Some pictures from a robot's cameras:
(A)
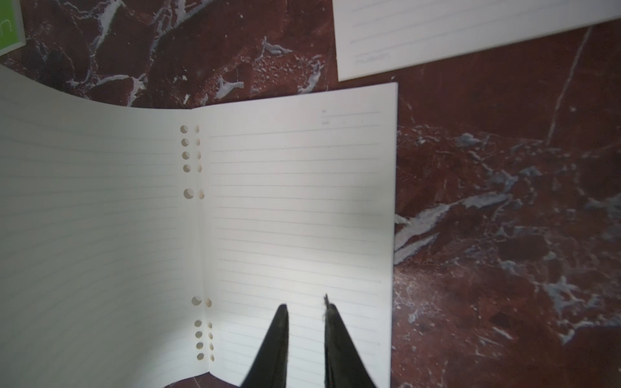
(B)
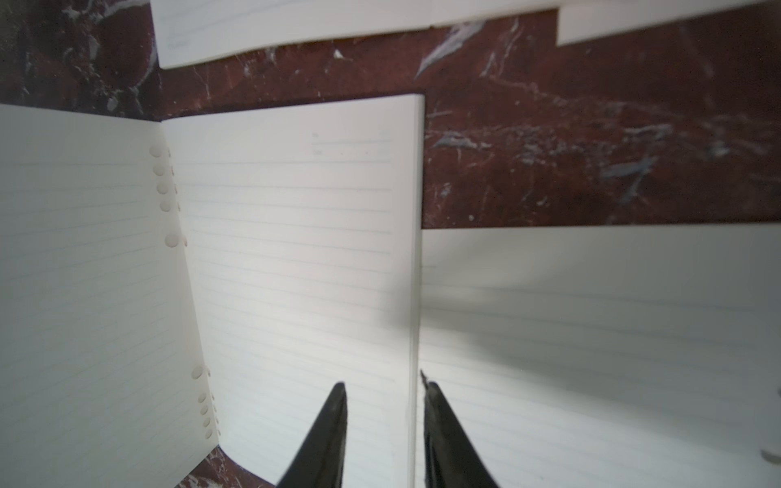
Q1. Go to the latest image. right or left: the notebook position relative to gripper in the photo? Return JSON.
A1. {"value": "left"}

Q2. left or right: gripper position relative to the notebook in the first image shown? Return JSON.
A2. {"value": "right"}

